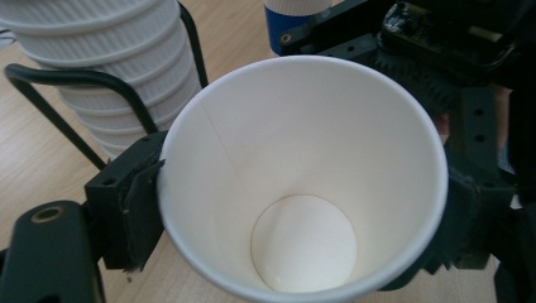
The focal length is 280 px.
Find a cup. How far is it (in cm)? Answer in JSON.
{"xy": [302, 177], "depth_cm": 12.9}
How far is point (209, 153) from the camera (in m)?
0.097
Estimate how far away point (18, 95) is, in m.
0.315
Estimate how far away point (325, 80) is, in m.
0.094
